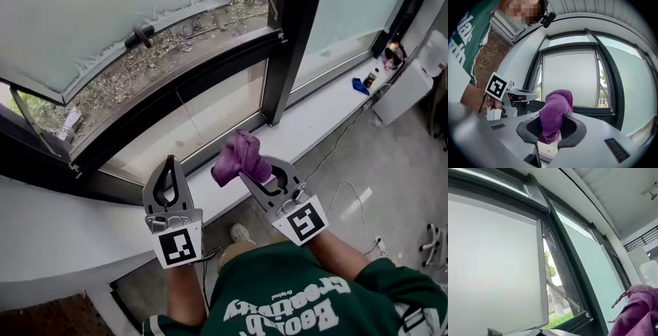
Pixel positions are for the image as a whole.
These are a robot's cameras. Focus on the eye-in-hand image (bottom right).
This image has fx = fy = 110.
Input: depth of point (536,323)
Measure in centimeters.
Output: 57.9 centimeters
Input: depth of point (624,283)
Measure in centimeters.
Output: 190.2 centimeters
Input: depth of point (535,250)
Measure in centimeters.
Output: 76.6 centimeters
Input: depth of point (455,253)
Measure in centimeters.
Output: 39.0 centimeters
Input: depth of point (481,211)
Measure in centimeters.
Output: 54.5 centimeters
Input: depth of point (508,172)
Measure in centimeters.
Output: 103.6 centimeters
